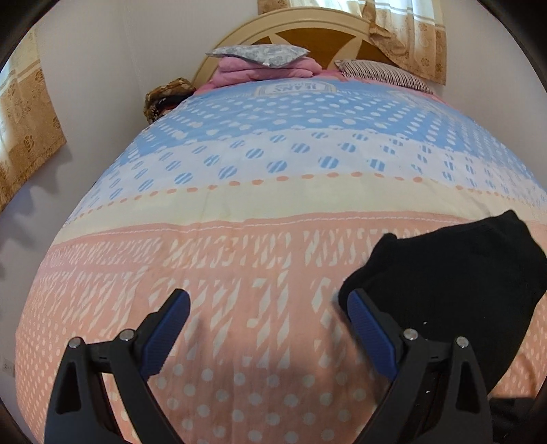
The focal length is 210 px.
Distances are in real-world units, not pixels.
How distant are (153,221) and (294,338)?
209 mm

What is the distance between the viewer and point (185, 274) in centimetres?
18.0

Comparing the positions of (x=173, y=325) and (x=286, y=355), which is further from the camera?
(x=286, y=355)

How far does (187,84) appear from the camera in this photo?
3.505ft

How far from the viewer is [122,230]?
0.758 ft

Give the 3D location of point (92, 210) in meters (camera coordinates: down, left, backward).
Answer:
(-0.040, 0.313, -0.279)

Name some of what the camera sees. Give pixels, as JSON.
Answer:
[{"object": "black pants", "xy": [458, 273]}]

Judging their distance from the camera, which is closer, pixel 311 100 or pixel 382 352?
pixel 382 352

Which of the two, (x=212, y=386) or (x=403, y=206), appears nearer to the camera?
(x=212, y=386)

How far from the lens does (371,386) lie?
0.318 ft

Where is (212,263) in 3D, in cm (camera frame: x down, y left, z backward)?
(2.7, 5.0, -18.7)

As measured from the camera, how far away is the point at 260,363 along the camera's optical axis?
0.401ft

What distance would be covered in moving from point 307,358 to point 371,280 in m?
0.070

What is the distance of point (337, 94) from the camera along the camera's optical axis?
0.570 meters

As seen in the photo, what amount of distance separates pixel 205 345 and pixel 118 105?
170.4 cm

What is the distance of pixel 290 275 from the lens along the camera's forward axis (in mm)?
172

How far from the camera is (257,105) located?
0.516 m

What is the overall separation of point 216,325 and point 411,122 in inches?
23.88
